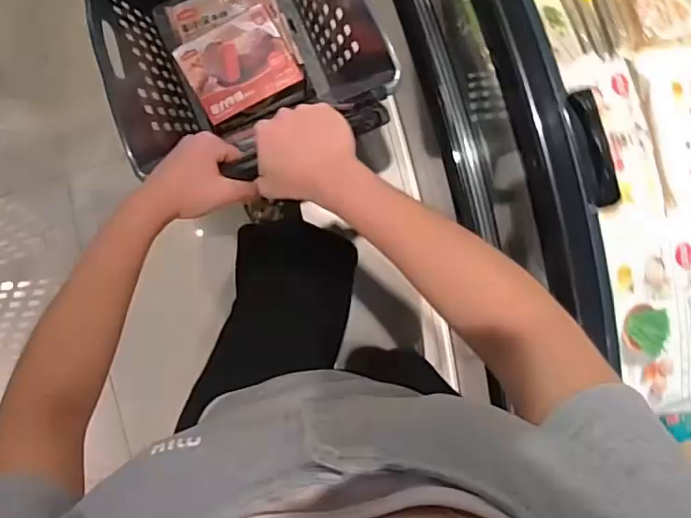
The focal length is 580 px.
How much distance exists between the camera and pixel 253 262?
1.059 meters

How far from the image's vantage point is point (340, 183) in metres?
0.479

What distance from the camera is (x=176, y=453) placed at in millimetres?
256

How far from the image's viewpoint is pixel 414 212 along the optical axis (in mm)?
441

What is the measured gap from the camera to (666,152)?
698 millimetres

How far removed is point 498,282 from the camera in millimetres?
391

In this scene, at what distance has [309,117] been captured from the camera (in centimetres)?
49.9

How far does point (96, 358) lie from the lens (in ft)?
1.271

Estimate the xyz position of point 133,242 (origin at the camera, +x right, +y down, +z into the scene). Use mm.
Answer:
(-173, -14, 450)

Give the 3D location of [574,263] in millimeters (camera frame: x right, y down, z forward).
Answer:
(219, 3, 516)

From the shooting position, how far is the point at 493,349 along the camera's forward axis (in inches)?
15.37
